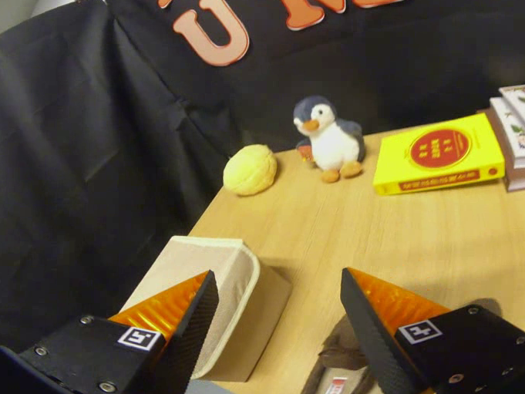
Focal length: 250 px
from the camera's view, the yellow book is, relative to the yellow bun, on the right.
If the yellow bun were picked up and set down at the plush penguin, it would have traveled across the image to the right.
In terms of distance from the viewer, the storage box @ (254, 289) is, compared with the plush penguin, closer.
